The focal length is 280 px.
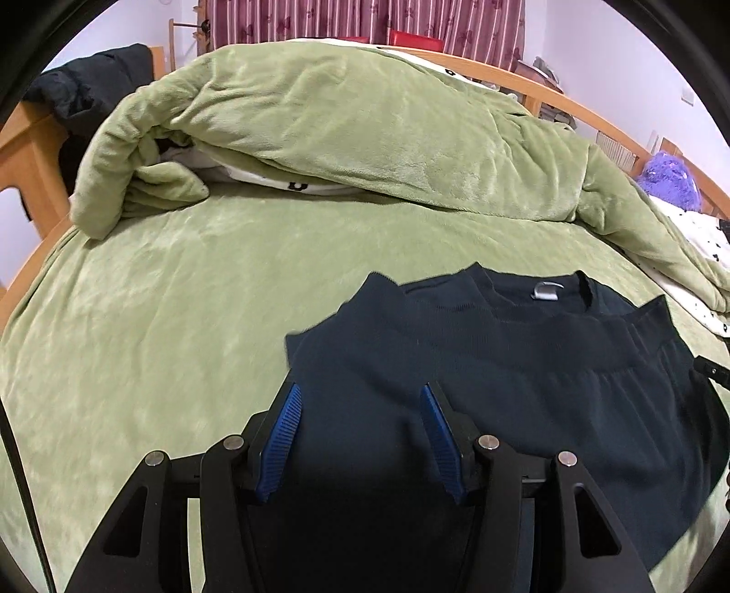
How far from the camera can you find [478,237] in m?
0.32

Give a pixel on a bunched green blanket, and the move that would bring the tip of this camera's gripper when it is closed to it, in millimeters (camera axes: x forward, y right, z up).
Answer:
(365, 136), offset (187, 6, 275)

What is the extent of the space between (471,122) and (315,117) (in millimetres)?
254

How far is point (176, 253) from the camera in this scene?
28.4 cm

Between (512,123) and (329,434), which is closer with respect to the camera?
(329,434)

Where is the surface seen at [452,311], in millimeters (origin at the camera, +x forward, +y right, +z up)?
(216, 73, 5)

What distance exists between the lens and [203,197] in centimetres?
36.5

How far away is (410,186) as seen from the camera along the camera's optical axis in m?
0.34

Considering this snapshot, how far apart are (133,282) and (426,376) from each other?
335 mm

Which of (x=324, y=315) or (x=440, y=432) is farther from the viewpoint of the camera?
(x=324, y=315)

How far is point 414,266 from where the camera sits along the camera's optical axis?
27.7cm

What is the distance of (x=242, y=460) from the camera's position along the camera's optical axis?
0.07m

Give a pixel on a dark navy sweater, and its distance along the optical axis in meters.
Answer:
(524,365), 0.179 meters

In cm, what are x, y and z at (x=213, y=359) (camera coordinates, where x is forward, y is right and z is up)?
(20.0, -11.7, -3.3)

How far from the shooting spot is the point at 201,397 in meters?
0.18

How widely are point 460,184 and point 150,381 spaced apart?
43.0cm

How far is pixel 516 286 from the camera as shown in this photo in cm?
25.1

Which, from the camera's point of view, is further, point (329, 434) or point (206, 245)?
point (206, 245)

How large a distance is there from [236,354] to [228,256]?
130 mm
